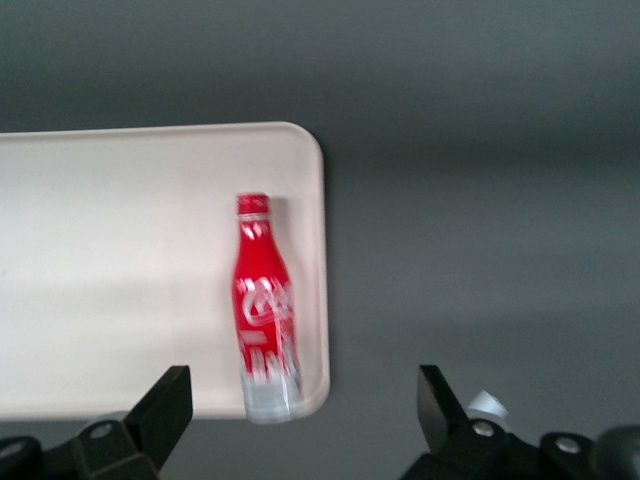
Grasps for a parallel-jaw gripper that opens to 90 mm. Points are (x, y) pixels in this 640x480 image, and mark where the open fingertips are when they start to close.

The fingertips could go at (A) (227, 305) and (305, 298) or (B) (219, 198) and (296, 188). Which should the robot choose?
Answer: A

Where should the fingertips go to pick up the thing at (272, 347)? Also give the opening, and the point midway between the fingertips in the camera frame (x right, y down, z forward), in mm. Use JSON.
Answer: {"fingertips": [[227, 305], [306, 299]], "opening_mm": 73, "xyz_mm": [-53, 57, 353]}

